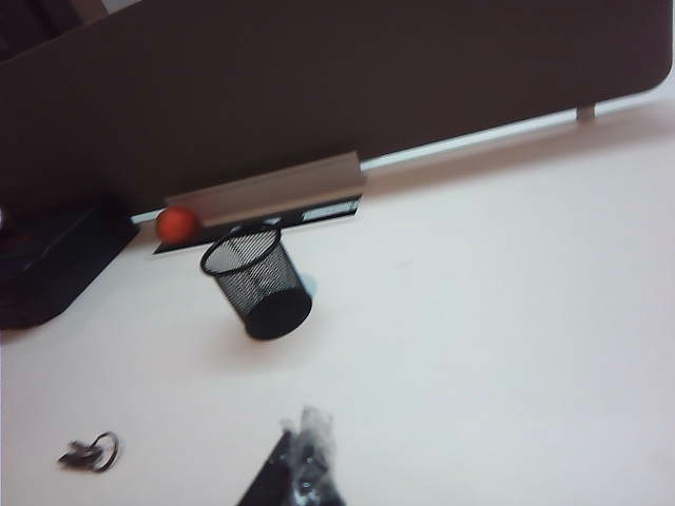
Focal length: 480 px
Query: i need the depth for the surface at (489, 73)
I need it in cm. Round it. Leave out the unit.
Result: 64
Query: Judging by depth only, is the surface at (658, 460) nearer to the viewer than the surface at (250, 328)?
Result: Yes
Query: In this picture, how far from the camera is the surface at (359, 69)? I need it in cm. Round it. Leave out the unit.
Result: 67
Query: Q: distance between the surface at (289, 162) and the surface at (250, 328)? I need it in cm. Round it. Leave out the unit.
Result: 35
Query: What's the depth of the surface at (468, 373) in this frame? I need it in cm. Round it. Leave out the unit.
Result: 39
